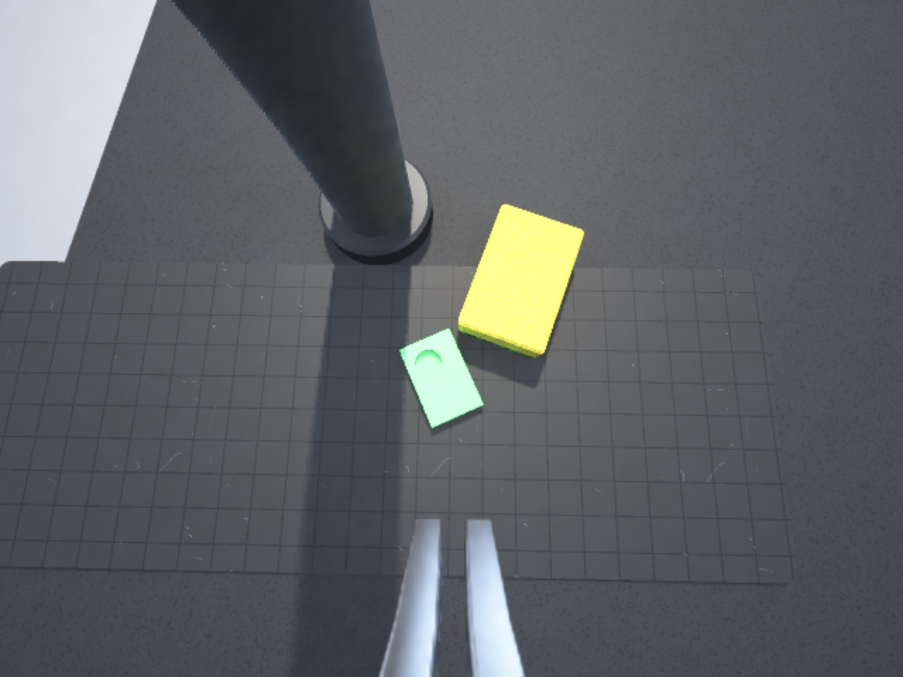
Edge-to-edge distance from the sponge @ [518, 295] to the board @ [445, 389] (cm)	0.6
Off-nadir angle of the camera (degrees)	10
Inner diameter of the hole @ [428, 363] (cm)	2.1
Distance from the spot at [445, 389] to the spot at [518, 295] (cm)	8.8
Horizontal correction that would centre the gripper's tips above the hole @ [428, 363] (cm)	7.6
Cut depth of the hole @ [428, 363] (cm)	0.5
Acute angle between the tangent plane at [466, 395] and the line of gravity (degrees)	90
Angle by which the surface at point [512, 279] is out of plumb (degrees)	90
